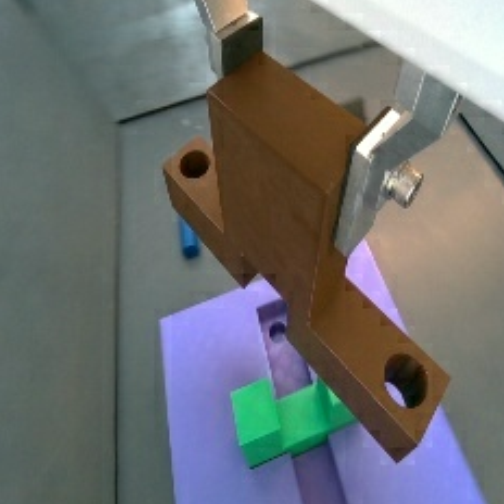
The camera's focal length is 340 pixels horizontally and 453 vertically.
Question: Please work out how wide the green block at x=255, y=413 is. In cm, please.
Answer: 3cm

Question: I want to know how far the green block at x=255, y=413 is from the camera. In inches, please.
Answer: 10in

